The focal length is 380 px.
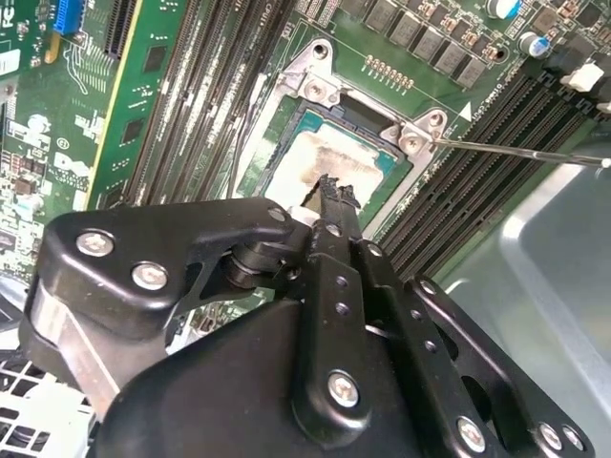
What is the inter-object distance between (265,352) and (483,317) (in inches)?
5.62

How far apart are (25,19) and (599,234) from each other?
0.215m

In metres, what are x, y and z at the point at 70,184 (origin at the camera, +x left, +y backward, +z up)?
(0.112, -0.180, 0.020)

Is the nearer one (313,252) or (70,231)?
(70,231)

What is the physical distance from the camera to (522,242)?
0.580 feet

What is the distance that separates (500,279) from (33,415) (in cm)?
27.6

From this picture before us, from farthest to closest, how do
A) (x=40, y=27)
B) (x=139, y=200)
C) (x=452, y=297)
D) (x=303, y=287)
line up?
(x=452, y=297)
(x=139, y=200)
(x=40, y=27)
(x=303, y=287)

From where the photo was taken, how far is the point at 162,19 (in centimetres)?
12.2

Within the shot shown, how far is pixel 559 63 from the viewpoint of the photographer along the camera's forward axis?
12.9 cm

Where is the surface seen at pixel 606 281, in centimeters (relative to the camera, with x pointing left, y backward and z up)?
(-11.1, -13.7, -2.0)

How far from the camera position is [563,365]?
0.446 ft

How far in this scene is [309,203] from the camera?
0.162 metres

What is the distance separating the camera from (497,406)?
0.303 feet

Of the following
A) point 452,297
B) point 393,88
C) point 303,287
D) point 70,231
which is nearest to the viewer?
point 70,231

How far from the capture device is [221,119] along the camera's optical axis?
0.520 feet

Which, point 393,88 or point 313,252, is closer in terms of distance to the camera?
point 313,252

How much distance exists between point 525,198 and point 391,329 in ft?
0.425

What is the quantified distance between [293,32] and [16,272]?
0.661 ft

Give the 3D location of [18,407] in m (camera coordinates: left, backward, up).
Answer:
(0.172, -0.226, -0.109)

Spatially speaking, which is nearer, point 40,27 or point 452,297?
point 40,27

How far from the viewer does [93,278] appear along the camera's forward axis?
0.063 m

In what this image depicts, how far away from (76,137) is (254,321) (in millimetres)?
140

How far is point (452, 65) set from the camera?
0.142 m
